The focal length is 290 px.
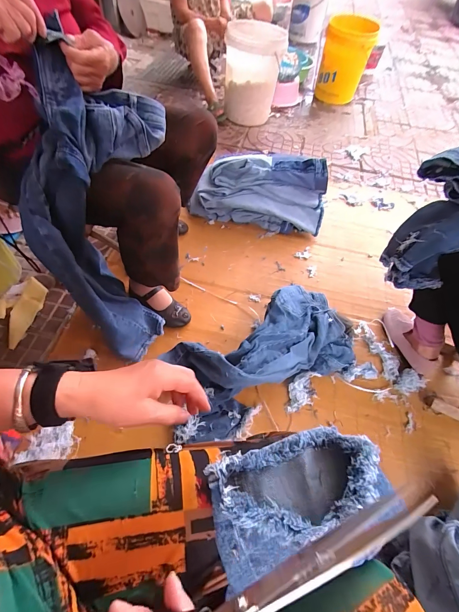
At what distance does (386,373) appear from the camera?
0.829 metres

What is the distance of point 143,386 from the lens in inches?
11.49

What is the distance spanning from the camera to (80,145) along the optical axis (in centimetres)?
52.4

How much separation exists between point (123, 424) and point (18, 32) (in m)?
0.548

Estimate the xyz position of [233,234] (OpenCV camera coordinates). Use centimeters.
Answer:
(1.3, -27.9, 113.8)

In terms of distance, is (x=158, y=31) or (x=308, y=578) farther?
(x=158, y=31)

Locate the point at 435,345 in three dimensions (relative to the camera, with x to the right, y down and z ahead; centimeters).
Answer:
(55.3, 10.7, 77.5)

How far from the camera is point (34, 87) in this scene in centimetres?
46.8

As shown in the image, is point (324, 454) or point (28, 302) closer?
point (324, 454)

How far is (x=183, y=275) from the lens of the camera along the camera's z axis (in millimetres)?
995

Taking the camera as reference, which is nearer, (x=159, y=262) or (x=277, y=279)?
(x=159, y=262)

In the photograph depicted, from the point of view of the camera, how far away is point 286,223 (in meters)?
1.107

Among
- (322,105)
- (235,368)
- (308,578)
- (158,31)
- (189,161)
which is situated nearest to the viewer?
(308,578)

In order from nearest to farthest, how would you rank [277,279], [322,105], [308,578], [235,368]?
1. [308,578]
2. [235,368]
3. [277,279]
4. [322,105]

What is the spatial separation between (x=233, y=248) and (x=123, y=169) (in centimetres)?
58.1

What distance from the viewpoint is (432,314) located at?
76.5cm

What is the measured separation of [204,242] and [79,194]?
0.572m

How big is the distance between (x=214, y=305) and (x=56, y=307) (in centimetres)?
49.1

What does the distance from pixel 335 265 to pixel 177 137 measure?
26.76 inches

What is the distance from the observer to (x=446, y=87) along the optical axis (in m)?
1.962

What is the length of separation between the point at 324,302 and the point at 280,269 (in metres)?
0.199

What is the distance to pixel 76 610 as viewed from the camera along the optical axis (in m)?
0.235

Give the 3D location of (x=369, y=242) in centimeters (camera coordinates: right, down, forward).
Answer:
(55.1, -24.9, 113.8)
